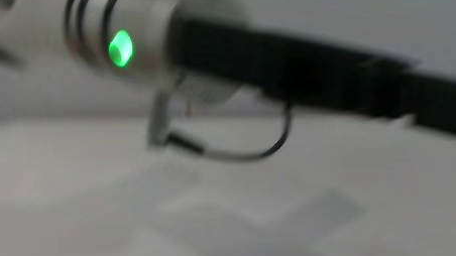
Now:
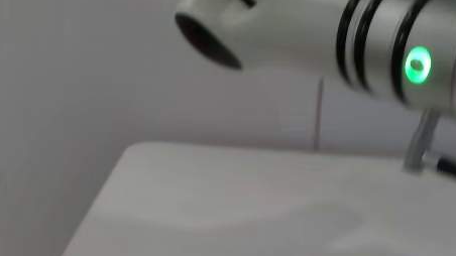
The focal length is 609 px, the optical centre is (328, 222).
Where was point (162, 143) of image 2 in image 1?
[35, 116]
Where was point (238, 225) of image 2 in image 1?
[109, 197]
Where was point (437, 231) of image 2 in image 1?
[305, 189]
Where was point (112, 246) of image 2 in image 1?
out of view
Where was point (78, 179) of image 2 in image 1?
out of view
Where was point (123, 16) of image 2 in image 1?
out of view
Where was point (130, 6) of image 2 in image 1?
out of view
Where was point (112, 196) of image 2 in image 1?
out of view
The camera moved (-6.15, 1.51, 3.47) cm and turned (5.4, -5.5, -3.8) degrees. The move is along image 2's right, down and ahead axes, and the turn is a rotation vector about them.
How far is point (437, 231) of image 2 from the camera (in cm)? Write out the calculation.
Match in image 1: (305, 189)
Lens distortion: small
Corrected for the turn = (305, 189) rotated by (-5.4, 5.5, 3.8) degrees = (364, 247)
Disparity in x = 364 - 437 = -73 px
Pixels from centre = 364 - 328 = 36 px
Depth = (focal length * move right - pixels from centre * move ahead) / disparity = (609 * (-6.15) - 36 * 3.47) / (-73) = (-3745.35 - 124.92) / (-73) = -3870.27 / (-73) = 53.0 cm
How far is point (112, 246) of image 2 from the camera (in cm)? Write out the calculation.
Match in image 1: out of view, so can't triangulate
Estimated depth ≈ 46.1 cm
